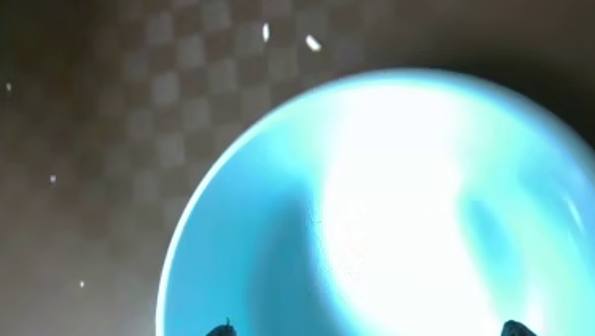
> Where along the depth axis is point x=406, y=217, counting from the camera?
Around 16.5 centimeters.
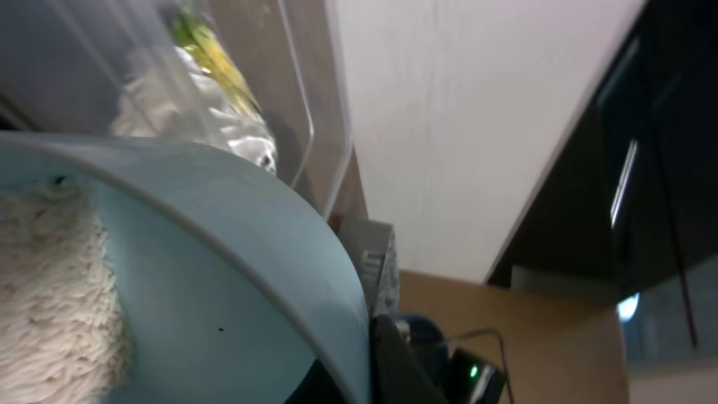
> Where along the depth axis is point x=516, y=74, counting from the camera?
Around 50.9 centimeters.
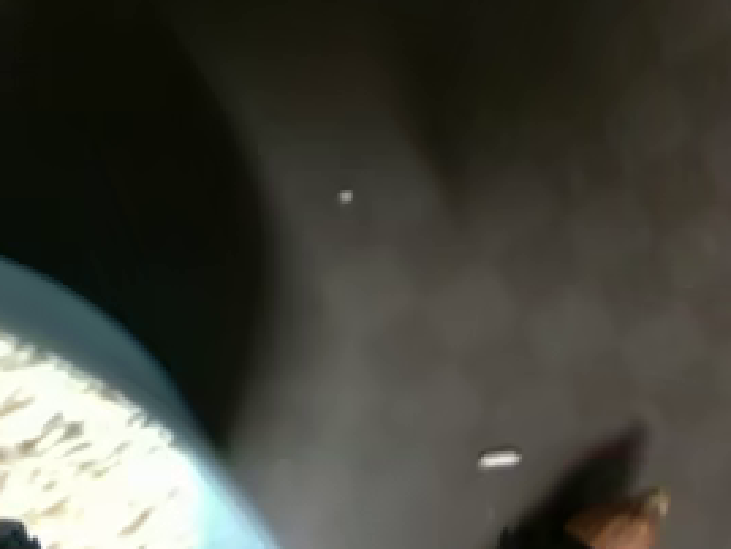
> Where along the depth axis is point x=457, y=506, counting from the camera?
Around 15.9 centimeters.
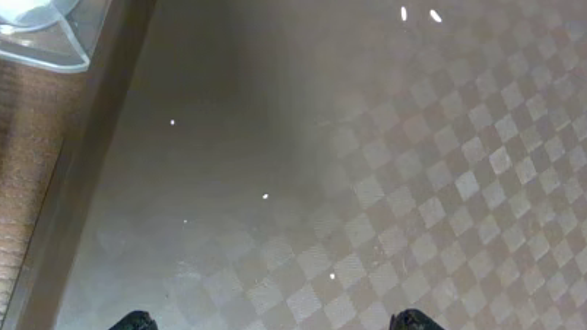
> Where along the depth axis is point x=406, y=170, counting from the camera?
Around 22.3 centimeters.
